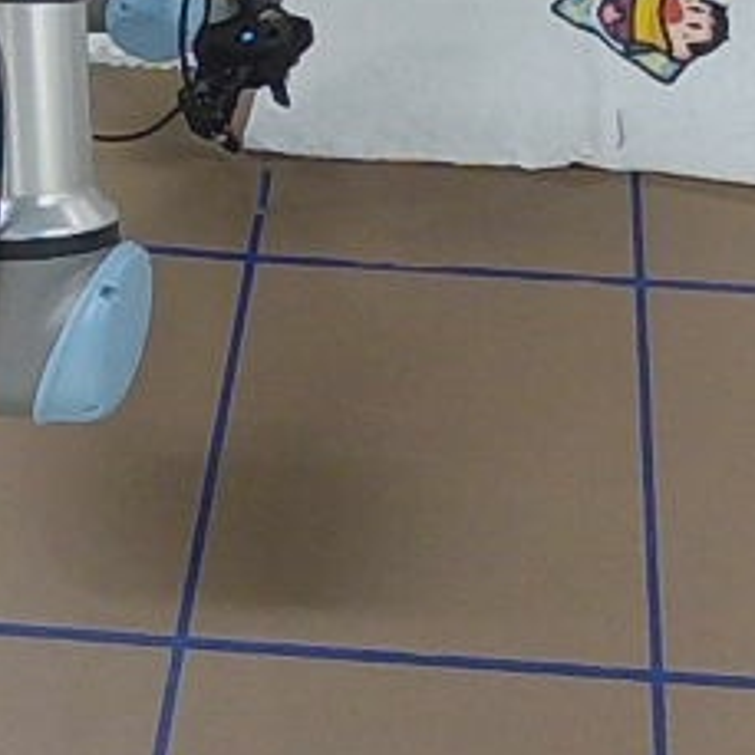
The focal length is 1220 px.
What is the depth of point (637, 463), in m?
1.117
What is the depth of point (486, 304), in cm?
122.3
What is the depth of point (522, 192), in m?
1.302
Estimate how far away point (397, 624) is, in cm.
102.9
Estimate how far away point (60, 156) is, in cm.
73.3
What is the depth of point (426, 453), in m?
1.123
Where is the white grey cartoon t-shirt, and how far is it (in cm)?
(436, 8), 146.6 cm
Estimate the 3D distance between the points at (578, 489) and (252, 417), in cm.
31.1
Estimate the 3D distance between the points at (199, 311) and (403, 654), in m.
0.405
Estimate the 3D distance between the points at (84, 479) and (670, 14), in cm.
86.9
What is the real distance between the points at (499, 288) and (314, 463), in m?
0.267
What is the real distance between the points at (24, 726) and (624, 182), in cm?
78.8
